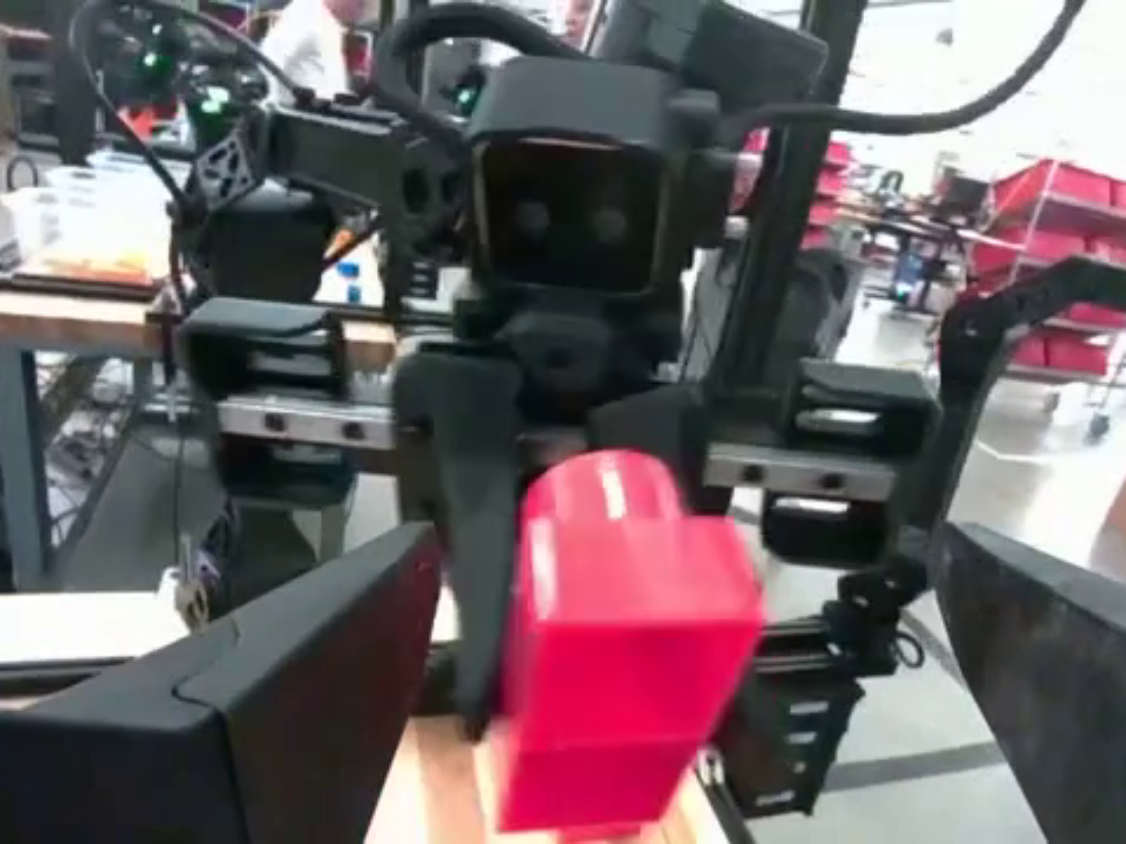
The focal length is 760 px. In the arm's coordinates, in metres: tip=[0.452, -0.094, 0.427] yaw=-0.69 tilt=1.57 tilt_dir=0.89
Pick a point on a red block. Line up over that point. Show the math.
Red block: at (634, 599)
Where the gripper would land: (696, 560)
Error right in the image ≈ -0.009 m
Error up in the image ≈ -0.008 m
Image right, in the arm's axes = (cos(yaw), sin(yaw)) = (cos(-0.69), sin(-0.69)) = (0.771, -0.637)
Image up, in the arm's axes = (-sin(yaw), cos(yaw)) = (0.637, 0.771)
Move = error right × image right + error up × image up = -0.009 × (0.771, -0.637) + (-0.008) × (0.637, 0.771) = (-0.012, 0.000) m
New position = tip + move = (0.452, -0.094) + (-0.012, 0.000) = (0.440, -0.094) m
Distance to move = √((-0.012)² + 0.000²) = 0.012 m
Lined up before moving (within 0.02 m)? 0.012 < 0.02, so yes
